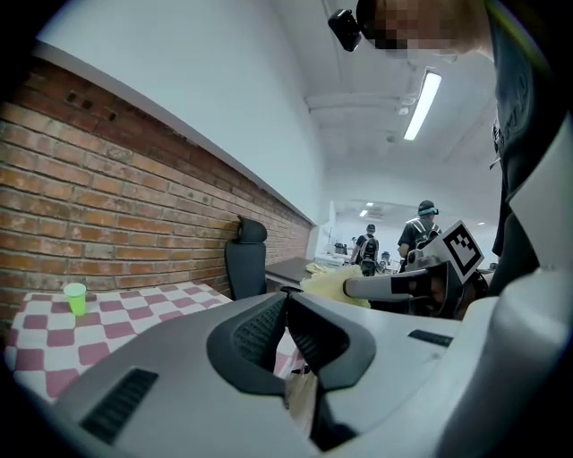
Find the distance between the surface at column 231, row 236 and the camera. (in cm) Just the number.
90.0

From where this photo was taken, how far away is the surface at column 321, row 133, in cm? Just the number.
231.7

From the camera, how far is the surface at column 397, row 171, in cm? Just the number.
247.0

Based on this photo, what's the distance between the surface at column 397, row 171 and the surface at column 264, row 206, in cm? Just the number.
321.8

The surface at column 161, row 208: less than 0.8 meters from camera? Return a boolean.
true

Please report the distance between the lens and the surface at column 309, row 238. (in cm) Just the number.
312.3

